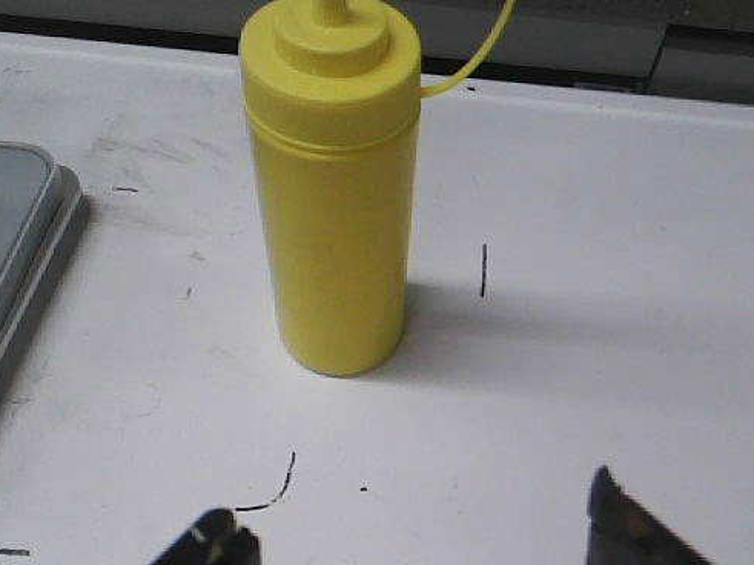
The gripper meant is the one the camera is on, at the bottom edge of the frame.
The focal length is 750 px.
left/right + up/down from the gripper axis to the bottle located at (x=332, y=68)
left by 2.7 cm and up by 7.0 cm
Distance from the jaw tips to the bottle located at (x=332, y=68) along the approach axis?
15.5 cm
